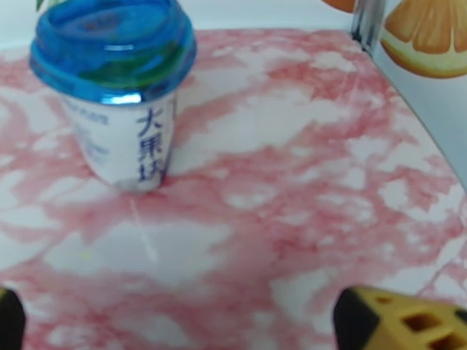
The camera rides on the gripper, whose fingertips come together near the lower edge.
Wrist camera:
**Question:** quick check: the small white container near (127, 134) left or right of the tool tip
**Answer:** left

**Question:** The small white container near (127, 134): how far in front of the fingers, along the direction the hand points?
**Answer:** 11.4 cm

